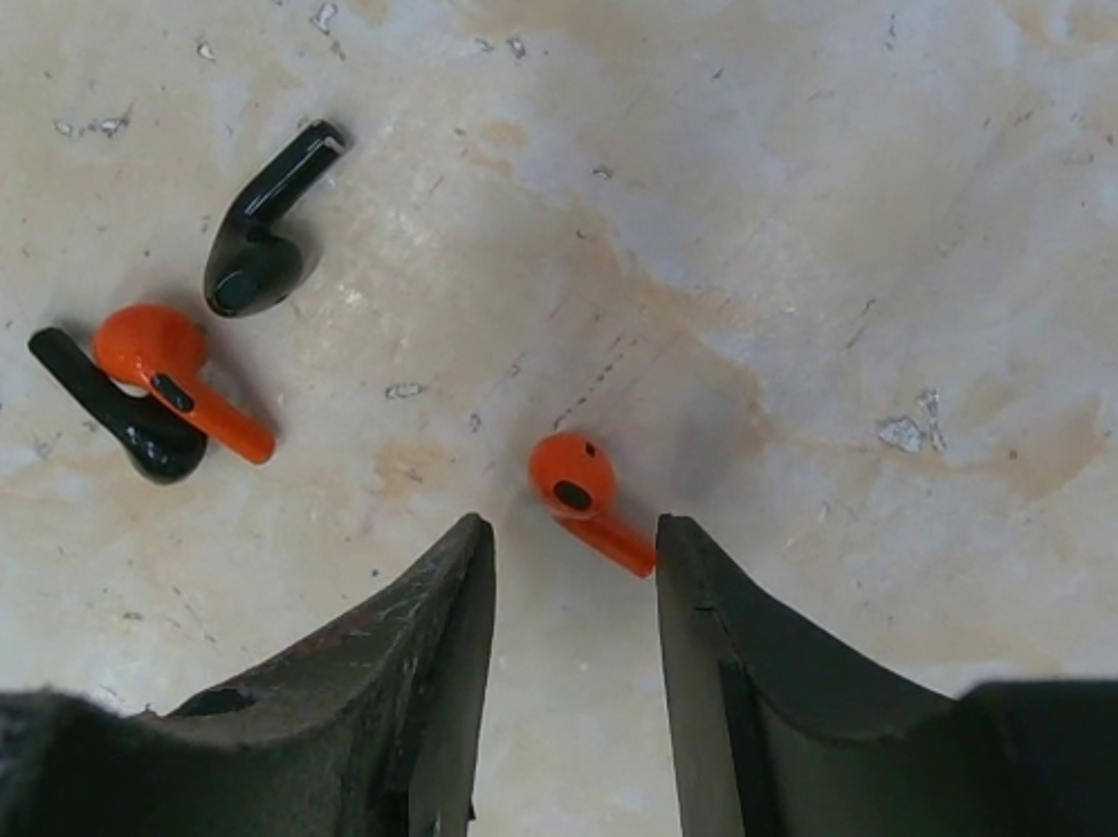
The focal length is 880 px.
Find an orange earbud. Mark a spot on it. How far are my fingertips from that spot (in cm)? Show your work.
Where the fingertips would meet: pixel (579, 533), depth ≈ 14.9 cm
Orange earbud: pixel (573, 479), depth ≈ 14.9 cm
Ahead = object depth − fingertip depth = 14.9 − 14.9 = 0.0 cm
Right of the fingertips ≈ -0.1 cm
Down from the fingertips ≈ -0.9 cm
Straight-line distance = √(ahead² + right² + down²) = √(0.0² + (-0.1)² + (-0.9)²) = 0.9 cm
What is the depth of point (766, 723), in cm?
6.8
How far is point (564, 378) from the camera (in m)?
0.15
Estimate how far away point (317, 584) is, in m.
0.16
